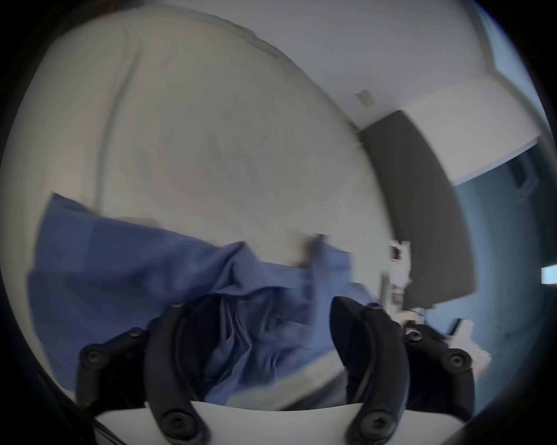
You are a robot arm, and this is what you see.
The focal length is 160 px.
Query: At what distance from the camera does pixel (199, 150) appear?
Result: 15.1 cm
Query: Seen from the camera, which is farther off, pixel (200, 96) or pixel (155, 312)?
Result: pixel (200, 96)
Query: how far away is pixel (172, 292) from the camera in this shot
Result: 9.8 cm
Query: Please report the distance between the lens and pixel (388, 291).
Result: 57.6 cm
